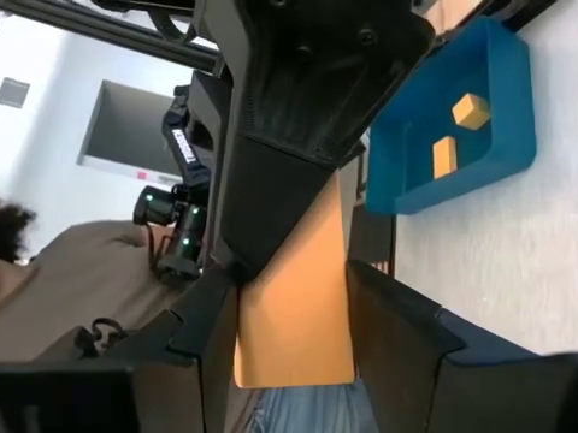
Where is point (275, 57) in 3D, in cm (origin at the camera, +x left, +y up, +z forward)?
(0.4, 4.0, 10.0)

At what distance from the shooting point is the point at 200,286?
85 millimetres

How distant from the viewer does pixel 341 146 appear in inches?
4.15

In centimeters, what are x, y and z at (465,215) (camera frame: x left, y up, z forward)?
(-23.0, 0.1, 53.2)

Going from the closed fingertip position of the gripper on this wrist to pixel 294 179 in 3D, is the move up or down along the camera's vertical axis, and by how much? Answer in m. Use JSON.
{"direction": "up", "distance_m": 0.028}

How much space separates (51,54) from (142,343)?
3.533 meters

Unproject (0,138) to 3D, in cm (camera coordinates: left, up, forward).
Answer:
(207.1, 55.8, 267.4)

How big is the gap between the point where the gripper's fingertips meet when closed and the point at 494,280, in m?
0.426

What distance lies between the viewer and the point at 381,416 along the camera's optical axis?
3.34 inches

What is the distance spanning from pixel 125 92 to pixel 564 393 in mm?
3481

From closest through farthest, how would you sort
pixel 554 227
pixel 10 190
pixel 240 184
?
1. pixel 240 184
2. pixel 554 227
3. pixel 10 190

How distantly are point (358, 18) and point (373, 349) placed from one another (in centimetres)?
7.9

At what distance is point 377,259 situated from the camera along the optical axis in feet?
2.321

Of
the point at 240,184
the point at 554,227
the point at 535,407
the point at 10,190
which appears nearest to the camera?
the point at 535,407

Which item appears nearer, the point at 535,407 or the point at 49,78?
the point at 535,407

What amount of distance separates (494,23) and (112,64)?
3.169 meters

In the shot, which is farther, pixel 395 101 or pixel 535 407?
pixel 395 101

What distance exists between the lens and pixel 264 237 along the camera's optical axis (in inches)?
3.97

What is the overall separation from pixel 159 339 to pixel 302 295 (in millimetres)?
49

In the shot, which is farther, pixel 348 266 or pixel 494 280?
pixel 494 280

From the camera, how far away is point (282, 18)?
97 mm

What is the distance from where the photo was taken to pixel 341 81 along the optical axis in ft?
0.341

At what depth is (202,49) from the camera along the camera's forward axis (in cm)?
62.5

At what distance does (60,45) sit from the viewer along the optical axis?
287.8 centimetres

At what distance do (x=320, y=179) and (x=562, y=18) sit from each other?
1.671ft

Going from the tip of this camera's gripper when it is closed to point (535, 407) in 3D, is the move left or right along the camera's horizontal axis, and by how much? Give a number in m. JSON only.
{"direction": "right", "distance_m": 0.024}

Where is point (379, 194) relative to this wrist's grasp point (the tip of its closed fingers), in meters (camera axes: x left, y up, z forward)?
(-0.140, 0.054, 0.529)
